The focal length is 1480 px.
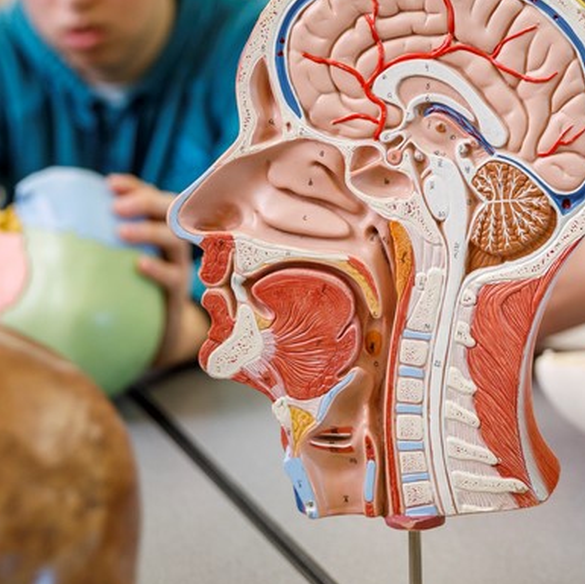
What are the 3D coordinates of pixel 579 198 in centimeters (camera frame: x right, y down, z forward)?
(15, -5, 75)

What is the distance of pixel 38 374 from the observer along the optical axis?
550 millimetres

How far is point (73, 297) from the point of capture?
1.25m

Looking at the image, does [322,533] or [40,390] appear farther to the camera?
[322,533]

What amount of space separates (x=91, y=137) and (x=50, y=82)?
8cm

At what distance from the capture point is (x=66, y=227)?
4.20 ft

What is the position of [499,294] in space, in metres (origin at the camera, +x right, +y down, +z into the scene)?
(0.11, 0.00, 0.78)

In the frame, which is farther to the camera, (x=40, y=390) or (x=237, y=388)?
(x=237, y=388)

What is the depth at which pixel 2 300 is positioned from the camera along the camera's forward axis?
1.26m

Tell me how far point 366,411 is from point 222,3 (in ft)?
3.91

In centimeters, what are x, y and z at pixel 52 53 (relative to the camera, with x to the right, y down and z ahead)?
(-29, -29, 180)

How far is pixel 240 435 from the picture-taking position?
4.23ft

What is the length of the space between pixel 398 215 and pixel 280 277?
0.23 feet

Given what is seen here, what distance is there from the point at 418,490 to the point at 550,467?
0.08 metres

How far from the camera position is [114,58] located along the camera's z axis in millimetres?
1759

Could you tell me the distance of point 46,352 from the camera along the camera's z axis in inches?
22.6

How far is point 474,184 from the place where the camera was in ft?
2.54

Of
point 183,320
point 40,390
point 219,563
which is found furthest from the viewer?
point 183,320

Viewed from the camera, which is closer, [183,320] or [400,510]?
[400,510]

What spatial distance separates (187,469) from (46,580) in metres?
0.68

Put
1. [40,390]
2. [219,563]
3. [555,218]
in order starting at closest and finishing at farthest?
[40,390], [555,218], [219,563]

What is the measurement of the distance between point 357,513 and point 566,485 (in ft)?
1.16

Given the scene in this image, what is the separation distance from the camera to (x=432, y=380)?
783 millimetres
